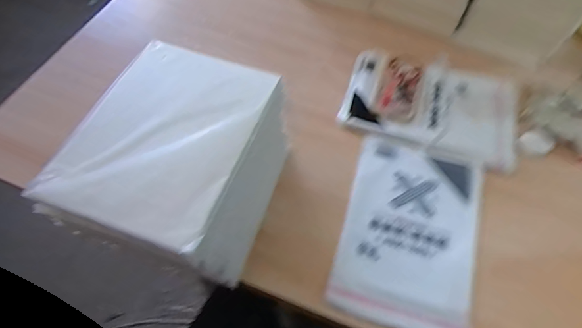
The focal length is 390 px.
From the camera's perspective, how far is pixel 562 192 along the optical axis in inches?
25.16

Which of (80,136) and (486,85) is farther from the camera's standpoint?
(486,85)

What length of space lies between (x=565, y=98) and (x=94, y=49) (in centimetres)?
101.2

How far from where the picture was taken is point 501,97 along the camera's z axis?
76.7cm

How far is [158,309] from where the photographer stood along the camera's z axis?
1.28 metres

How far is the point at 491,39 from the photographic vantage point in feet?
2.81

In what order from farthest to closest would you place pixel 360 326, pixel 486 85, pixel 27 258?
pixel 27 258, pixel 486 85, pixel 360 326

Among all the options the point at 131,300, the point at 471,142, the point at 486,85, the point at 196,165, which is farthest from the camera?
the point at 131,300

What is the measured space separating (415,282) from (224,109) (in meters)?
0.38

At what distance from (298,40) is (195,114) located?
19.32 inches

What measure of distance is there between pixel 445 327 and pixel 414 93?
1.432 feet

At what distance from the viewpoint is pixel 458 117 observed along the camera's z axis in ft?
2.45

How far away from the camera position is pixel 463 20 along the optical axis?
86.5 cm

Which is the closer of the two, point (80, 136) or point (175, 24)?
point (80, 136)

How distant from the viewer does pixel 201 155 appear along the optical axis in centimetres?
42.1

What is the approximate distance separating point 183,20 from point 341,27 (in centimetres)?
36.1

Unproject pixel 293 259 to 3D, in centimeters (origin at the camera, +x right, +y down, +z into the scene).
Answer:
(0.4, 14.6, 59.0)

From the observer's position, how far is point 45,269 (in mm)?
1086

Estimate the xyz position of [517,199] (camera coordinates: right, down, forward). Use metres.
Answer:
(0.373, 0.059, 0.636)

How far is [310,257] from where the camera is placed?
60.2 cm

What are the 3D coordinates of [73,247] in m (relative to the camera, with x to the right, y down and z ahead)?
(-0.622, 0.238, 1.107)

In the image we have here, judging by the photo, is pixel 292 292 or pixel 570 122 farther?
pixel 570 122

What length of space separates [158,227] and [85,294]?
102.2cm
